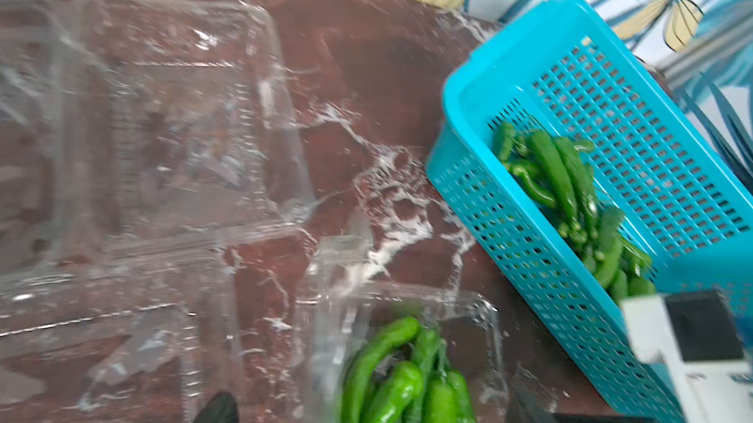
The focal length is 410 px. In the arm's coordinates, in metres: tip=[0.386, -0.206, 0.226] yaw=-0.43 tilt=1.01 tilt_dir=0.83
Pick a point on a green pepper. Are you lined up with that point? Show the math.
Green pepper: at (401, 331)
Going straight down, the gripper lands at: (229, 400)
Gap right in the image: about 0.114 m
Gap up in the image: about 0.042 m
Image right, in the arm's axes = (cos(yaw), sin(yaw)) = (cos(-0.43), sin(-0.43)) = (0.909, -0.417)
Image up, in the arm's axes = (-sin(yaw), cos(yaw)) = (0.417, 0.909)
Move = gap right * image right + gap up * image up = 0.114 * (0.909, -0.417) + 0.042 * (0.417, 0.909) = (0.121, -0.009) m
Goal = tip + move = (0.386, -0.206) + (0.121, -0.009) = (0.507, -0.215) m
Distance to move = sqrt(0.121^2 + (-0.009)^2) = 0.121 m
Lined up (within 0.02 m)? 0.121 >= 0.02, so no
